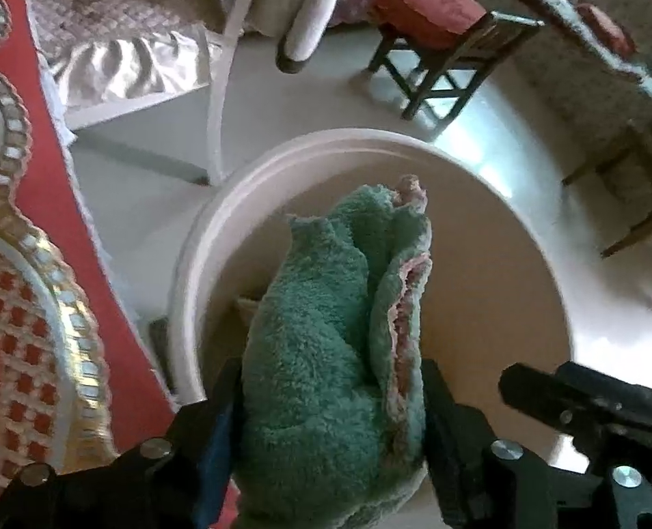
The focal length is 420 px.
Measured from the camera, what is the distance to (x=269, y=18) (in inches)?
24.43

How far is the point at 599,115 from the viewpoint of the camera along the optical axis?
1557 mm

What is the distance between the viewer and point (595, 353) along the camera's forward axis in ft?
4.004

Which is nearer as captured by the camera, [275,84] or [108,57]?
[108,57]

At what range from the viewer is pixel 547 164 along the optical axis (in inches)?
61.02

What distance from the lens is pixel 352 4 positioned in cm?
132.5

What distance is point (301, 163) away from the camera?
10.21 inches

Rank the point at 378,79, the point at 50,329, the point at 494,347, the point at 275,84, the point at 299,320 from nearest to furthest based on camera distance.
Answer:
the point at 299,320, the point at 50,329, the point at 494,347, the point at 275,84, the point at 378,79

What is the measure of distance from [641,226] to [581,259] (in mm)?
380

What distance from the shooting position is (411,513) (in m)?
0.241

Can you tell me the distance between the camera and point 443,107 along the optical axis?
1451 millimetres

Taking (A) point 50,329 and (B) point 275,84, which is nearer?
(A) point 50,329

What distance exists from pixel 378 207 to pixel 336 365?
5.0 centimetres

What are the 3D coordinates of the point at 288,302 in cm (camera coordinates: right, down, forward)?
(-0.9, 1.0, 10.7)

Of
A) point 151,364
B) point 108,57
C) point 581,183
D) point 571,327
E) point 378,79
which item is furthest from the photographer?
point 581,183

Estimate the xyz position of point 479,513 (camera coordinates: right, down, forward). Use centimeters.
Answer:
(2.8, 4.5, 6.3)

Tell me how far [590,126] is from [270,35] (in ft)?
5.441

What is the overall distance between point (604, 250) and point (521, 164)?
1.636 feet

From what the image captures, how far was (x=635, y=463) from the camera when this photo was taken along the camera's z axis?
85mm

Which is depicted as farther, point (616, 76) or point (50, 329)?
point (616, 76)

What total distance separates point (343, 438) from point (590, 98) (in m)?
2.077

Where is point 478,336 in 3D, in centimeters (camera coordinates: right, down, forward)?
(13.3, 6.3, 34.7)

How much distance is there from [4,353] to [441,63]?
1.263 meters
